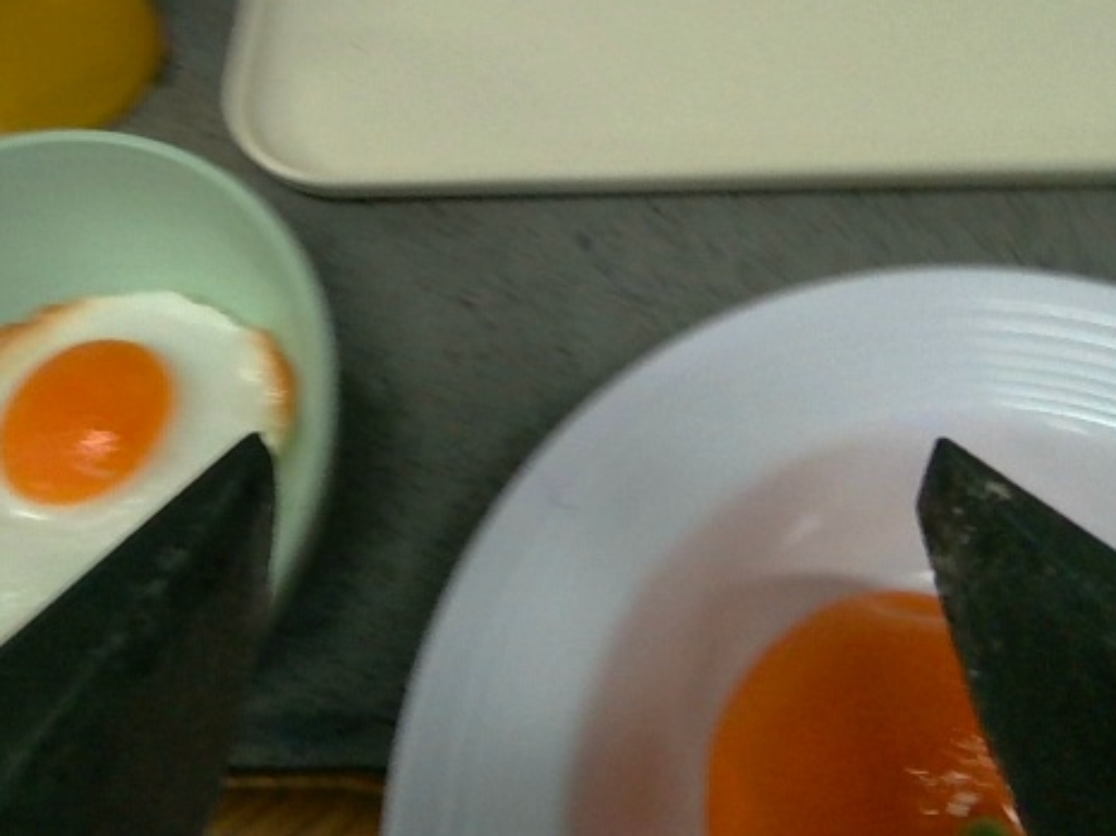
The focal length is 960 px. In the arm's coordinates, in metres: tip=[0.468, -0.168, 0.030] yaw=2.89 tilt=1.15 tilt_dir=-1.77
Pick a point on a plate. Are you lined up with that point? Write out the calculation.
Plate: pixel (729, 487)
Going straight down, the gripper lands at: (591, 693)
Error right in the image: about 0.029 m
Error up in the image: about 0.039 m
Image right, in the arm's axes = (cos(yaw), sin(yaw)) = (cos(2.89), sin(2.89)) = (-0.969, 0.249)
Image up, in the arm's axes = (-sin(yaw), cos(yaw)) = (-0.249, -0.969)
Move = error right * image right + error up * image up = 0.029 * (-0.969, 0.249) + 0.039 * (-0.249, -0.969) = (-0.038, -0.031) m
New position = tip + move = (0.468, -0.168) + (-0.038, -0.031) = (0.430, -0.199) m
Distance to move = sqrt((-0.038)^2 + (-0.031)^2) = 0.049 m
Lined up (within 0.02 m)? 0.049 >= 0.02, so no
